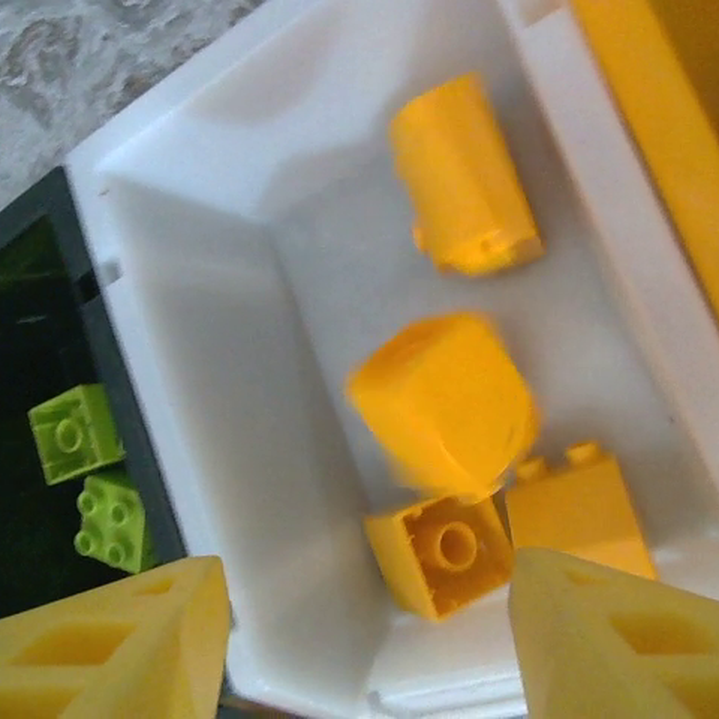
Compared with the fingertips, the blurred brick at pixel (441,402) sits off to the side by 1.9 centimeters right.
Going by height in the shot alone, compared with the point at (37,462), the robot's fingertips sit lower.
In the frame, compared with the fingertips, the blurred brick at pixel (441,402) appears higher.
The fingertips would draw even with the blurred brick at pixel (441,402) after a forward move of 5.9 centimeters.
